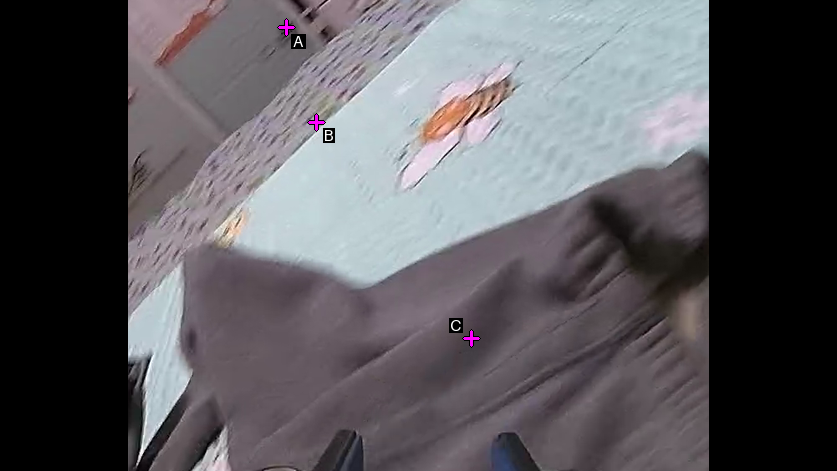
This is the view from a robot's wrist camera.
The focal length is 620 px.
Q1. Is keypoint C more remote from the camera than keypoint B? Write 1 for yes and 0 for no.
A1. 0

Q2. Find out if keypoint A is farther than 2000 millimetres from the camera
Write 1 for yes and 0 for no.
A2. 1

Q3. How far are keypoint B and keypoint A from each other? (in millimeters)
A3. Roughly 1551 millimetres

